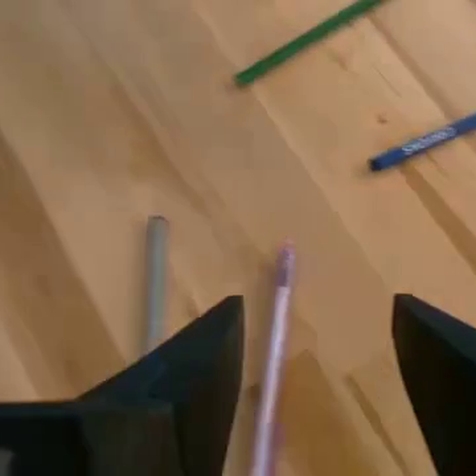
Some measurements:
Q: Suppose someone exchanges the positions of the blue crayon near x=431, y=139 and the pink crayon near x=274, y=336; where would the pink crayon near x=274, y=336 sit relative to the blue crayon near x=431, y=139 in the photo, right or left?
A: Right
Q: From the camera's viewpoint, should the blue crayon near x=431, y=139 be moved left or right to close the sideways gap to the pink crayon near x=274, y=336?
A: Left
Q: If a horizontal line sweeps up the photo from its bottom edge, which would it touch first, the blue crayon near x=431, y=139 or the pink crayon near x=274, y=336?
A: The pink crayon
